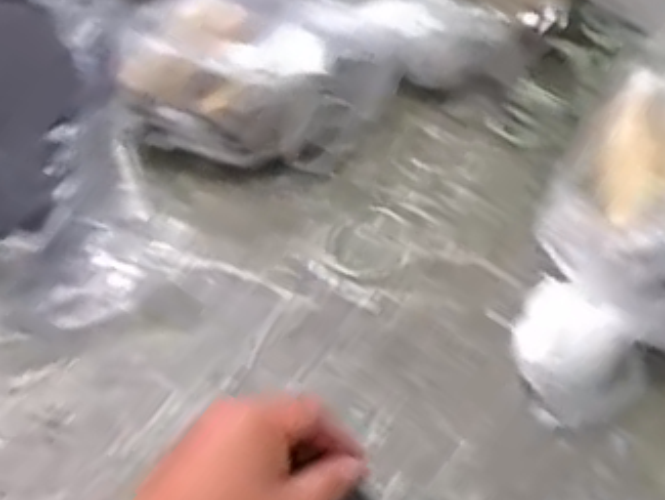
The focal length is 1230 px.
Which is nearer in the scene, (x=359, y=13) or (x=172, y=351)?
(x=172, y=351)

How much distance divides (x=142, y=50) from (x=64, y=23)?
58 mm

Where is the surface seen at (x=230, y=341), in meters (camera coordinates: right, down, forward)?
(-0.053, 0.047, 0.644)

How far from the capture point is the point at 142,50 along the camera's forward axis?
67.9 cm

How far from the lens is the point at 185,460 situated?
1.728 feet

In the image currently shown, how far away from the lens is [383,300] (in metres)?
0.66

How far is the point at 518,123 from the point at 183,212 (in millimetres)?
208

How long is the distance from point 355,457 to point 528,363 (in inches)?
3.91

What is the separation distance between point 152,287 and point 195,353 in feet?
0.15

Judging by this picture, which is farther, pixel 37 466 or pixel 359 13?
pixel 359 13

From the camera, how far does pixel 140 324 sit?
2.129 ft

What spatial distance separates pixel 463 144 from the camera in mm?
727

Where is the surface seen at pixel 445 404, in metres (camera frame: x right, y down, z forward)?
(0.057, 0.078, 0.621)

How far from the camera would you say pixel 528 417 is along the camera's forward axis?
2.005ft

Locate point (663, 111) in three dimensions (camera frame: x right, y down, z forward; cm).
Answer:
(17.5, -7.3, 63.7)

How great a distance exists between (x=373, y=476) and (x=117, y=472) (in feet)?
0.40

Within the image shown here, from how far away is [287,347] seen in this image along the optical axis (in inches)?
25.22

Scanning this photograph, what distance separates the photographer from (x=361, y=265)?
26.33 inches

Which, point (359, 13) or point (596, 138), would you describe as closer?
point (596, 138)

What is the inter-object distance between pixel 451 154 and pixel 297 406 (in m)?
0.23

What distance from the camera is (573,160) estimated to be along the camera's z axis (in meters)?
0.66
